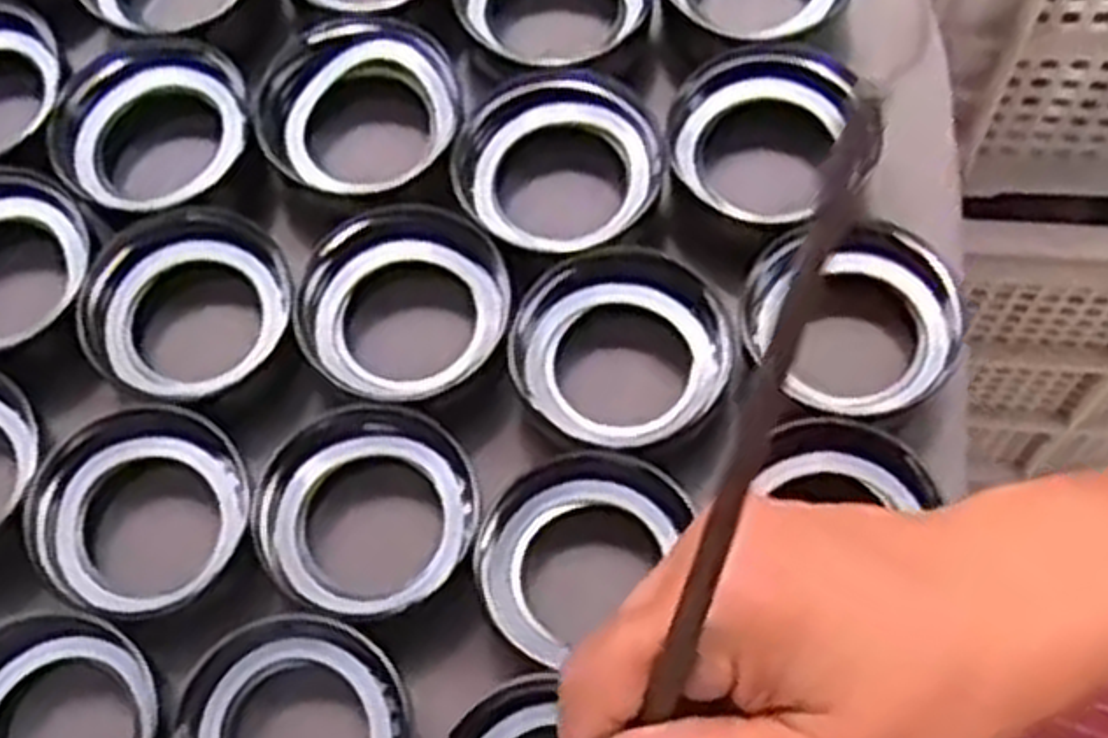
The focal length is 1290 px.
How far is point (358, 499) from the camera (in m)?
0.38
